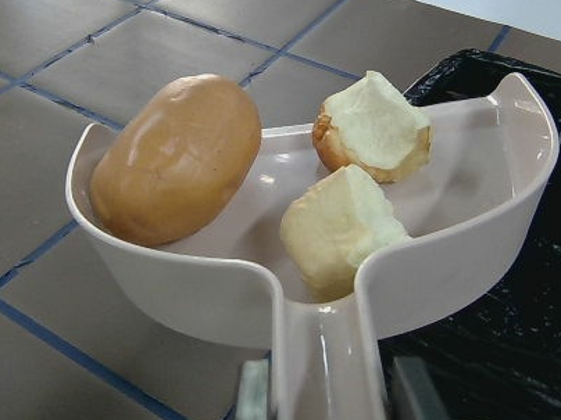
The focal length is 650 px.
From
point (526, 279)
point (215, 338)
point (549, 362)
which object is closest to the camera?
point (215, 338)

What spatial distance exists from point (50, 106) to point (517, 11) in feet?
2.598

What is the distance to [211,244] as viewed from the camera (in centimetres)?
25.5

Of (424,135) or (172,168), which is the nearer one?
(172,168)

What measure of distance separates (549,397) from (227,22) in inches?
26.23

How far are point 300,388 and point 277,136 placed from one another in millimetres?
140

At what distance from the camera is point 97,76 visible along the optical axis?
31.71 inches

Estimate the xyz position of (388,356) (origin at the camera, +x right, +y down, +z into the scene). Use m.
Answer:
(0.072, 0.098, 0.439)

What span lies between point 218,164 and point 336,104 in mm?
58

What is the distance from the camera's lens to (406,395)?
0.137 m

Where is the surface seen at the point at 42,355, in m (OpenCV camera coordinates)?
(-0.190, 0.116, 0.523)

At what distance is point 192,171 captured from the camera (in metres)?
0.238

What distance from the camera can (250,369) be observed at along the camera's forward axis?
0.484 feet

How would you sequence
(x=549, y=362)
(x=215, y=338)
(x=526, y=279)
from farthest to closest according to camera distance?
(x=526, y=279) > (x=549, y=362) > (x=215, y=338)

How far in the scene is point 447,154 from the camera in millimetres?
270

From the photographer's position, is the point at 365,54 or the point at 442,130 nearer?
the point at 442,130

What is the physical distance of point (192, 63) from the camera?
0.831 meters

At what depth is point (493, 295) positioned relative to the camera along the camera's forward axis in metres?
0.559

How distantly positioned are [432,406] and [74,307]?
473 millimetres

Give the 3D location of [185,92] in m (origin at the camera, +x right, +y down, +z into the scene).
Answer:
(-0.037, -0.046, 0.249)

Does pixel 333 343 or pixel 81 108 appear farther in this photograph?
pixel 81 108

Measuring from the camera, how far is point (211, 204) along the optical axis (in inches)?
9.80

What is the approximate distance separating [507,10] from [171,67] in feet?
2.048
